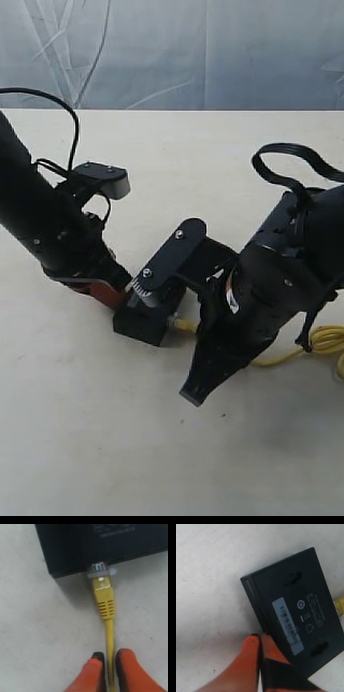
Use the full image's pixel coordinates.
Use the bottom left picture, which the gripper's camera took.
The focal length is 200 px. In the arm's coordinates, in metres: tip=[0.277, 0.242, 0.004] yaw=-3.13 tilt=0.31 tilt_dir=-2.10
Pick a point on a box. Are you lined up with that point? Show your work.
Box: at (110, 544)
Where the gripper would land: (111, 666)
Offset right in the picture ≈ -0.004 m
Offset up in the picture ≈ 0.071 m
Picture right, in the arm's axes = (cos(yaw), sin(yaw)) = (cos(-3.13), sin(-3.13)) = (-1.000, -0.012)
Picture up, in the arm's axes = (-sin(yaw), cos(yaw)) = (0.012, -1.000)
Move = offset right × picture right + offset up × picture up = -0.004 × (-1.000, -0.012) + 0.071 × (0.012, -1.000) = (0.005, -0.071) m
New position = tip + move = (0.277, 0.242) + (0.005, -0.071) = (0.282, 0.171) m
Distance to move = √(0.005² + (-0.071)²) = 0.071 m
Lined up (within 0.02 m)? 0.071 ≥ 0.02, so no
